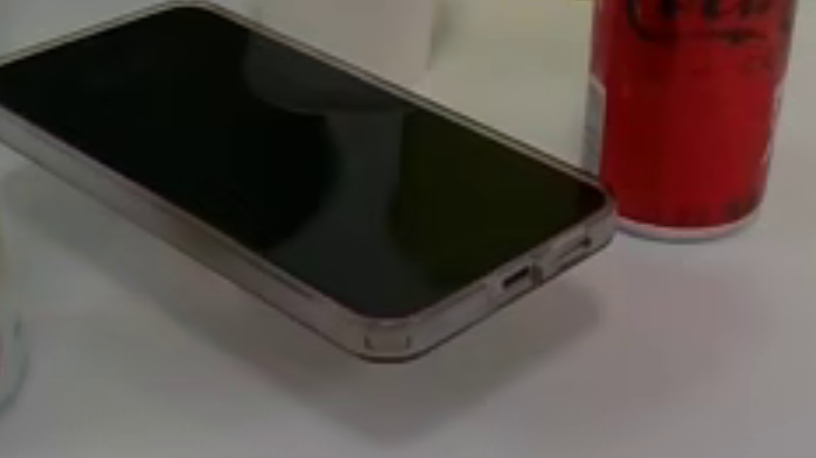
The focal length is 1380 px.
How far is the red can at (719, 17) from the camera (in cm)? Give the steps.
True span ≈ 4.8 cm
Opposite edges: (598, 5), (789, 25)
Apparent span = √((789 − 598)² + (25 − 5)²) = 192 px
Distance = focal length × true span ÷ apparent span = 1380 × 4.8 ÷ 192 = 34.5 cm
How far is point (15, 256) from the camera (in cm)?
35.0
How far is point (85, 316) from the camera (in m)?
0.331
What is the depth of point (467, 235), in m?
0.300
